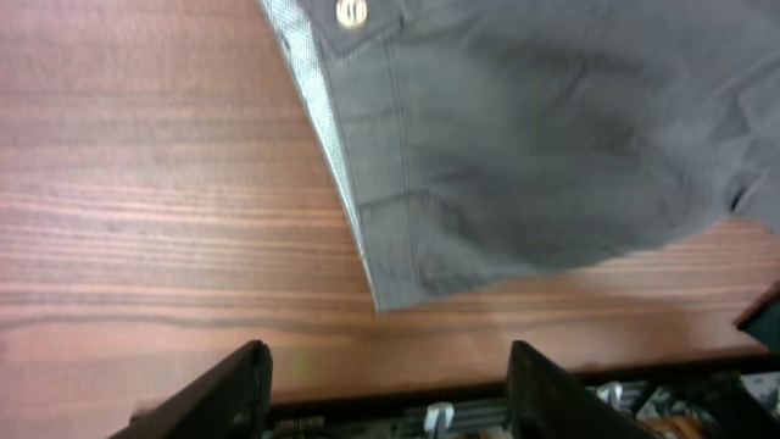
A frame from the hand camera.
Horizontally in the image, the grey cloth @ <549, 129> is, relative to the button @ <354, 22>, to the right.
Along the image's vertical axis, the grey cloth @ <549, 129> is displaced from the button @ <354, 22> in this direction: down.
